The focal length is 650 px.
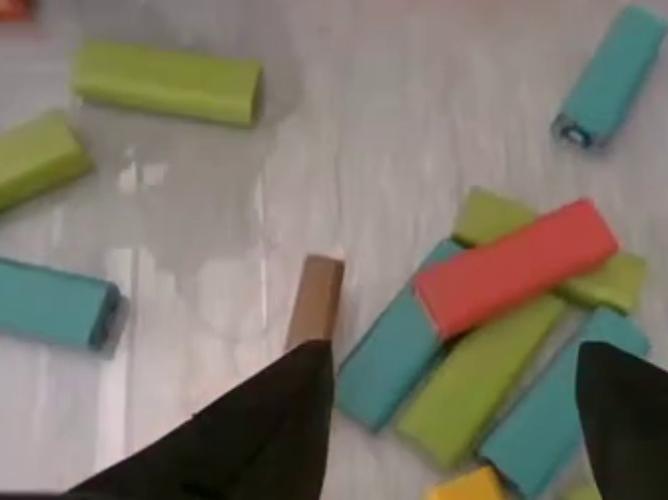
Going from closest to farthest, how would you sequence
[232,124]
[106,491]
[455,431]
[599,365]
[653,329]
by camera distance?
1. [106,491]
2. [599,365]
3. [455,431]
4. [653,329]
5. [232,124]

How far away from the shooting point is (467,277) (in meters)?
0.224

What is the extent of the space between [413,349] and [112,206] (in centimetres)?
13.2

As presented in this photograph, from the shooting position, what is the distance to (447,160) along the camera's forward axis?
27.6cm

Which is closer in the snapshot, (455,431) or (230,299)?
(455,431)

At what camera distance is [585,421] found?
9.6cm

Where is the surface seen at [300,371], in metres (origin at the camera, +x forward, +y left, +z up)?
(0.092, 0.005, -0.017)

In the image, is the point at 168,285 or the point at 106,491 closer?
the point at 106,491

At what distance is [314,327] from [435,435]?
0.181ft

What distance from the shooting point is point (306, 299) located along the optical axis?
228mm

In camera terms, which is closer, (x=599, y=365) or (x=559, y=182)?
(x=599, y=365)

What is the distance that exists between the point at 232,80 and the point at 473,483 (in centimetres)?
18.3

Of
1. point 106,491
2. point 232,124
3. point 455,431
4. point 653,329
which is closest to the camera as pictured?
point 106,491

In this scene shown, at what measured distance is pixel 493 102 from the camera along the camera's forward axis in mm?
289

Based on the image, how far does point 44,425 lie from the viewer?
0.229m

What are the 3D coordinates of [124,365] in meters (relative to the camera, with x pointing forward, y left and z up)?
(0.238, 0.075, -0.042)

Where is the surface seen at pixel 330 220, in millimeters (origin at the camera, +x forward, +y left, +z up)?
(263, 1, 12)

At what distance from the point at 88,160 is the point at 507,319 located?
0.569ft

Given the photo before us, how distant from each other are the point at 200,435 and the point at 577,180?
9.42 inches

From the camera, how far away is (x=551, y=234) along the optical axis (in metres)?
0.233

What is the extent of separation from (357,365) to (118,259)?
0.102 metres

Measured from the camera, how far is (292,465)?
82mm

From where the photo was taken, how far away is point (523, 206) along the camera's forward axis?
0.252 m
